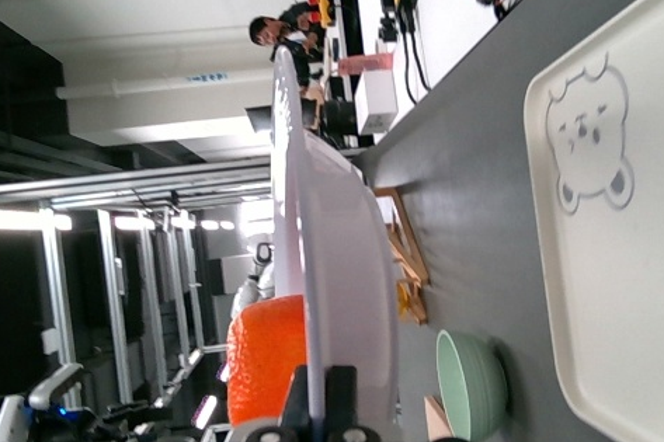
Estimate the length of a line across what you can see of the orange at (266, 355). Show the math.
Actual size ≈ 4.4 cm
Opposite edges: (266, 300), (266, 416)
Size in pixels = 416 - 300 = 116 px
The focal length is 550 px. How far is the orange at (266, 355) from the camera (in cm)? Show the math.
Distance = focal length · actual size / size in pixels = 550 · 4.4 / 116 = 20.9 cm
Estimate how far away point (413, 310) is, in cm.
103.8
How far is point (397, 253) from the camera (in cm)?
102.9
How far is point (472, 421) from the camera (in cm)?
57.4
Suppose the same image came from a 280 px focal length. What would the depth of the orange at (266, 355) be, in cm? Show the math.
Distance = focal length · actual size / size in pixels = 280 · 4.4 / 116 = 10.6 cm
